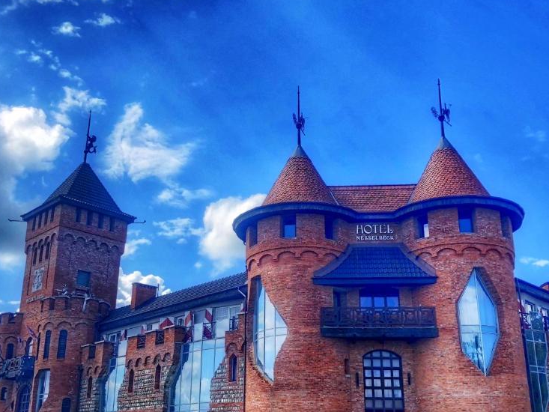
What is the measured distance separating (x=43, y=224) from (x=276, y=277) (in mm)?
24471

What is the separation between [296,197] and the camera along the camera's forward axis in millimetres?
31132

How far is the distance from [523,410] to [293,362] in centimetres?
892

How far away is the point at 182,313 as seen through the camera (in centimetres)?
3752

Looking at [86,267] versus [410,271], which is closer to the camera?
[410,271]

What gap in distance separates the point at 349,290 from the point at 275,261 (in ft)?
10.9

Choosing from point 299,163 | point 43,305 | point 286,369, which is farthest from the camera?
point 43,305

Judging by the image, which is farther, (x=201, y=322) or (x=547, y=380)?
(x=201, y=322)

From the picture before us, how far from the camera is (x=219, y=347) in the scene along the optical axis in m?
33.6

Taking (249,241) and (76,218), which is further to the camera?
(76,218)

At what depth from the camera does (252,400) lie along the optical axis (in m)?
28.8

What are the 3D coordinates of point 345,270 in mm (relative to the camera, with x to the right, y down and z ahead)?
(2983, 2724, 29425)

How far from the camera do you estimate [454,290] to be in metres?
28.0

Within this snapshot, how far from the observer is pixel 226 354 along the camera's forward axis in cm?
3272

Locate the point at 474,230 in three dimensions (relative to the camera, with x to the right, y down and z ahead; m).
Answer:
(8.20, 1.01, 28.90)

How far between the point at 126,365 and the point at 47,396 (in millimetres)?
6302

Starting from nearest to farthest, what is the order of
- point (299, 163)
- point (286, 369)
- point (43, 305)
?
point (286, 369)
point (299, 163)
point (43, 305)

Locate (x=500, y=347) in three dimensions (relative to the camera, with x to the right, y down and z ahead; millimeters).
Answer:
(8825, 5543, 27324)

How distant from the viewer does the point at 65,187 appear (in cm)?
4875

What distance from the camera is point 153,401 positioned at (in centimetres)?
3546

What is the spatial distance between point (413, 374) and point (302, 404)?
4.68 m

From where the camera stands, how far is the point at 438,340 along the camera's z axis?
27.6 metres

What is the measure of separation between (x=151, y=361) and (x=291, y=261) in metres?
11.5
